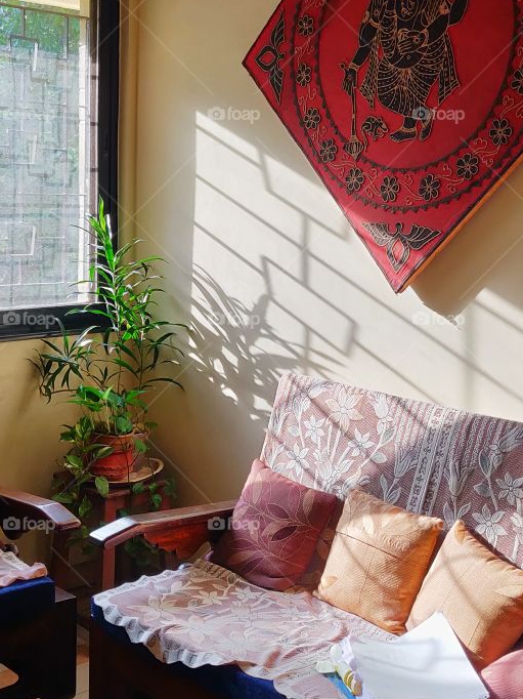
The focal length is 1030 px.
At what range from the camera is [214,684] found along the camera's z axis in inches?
99.7

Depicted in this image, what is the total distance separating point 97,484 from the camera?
3606 millimetres

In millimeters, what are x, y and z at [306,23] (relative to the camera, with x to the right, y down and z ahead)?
(148, -1061, 3293)

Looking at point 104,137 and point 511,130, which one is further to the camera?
point 104,137

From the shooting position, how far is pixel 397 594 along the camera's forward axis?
2734 millimetres

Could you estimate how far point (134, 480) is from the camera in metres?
3.73

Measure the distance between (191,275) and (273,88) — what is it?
811 mm

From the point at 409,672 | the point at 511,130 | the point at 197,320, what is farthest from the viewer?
the point at 197,320

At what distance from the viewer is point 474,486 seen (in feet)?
9.03

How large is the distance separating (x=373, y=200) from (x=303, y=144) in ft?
1.16

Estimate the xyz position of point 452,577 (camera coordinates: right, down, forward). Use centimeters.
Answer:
(46, 55, 260)

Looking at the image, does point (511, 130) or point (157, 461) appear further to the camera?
point (157, 461)

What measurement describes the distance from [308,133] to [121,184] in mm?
1028

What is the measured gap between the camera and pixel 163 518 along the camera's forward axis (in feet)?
10.1

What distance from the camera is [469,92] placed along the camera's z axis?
2.89 meters

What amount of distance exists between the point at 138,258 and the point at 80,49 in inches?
33.6

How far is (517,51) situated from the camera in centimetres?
277

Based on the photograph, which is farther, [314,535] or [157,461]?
[157,461]

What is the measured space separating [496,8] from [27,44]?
1775 mm

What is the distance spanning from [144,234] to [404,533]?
6.02 ft

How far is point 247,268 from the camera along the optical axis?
3.66 metres

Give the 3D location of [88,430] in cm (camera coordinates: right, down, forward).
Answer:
(-62, 29, 372)

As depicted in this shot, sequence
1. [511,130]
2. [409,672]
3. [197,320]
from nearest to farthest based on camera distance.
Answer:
[409,672] < [511,130] < [197,320]
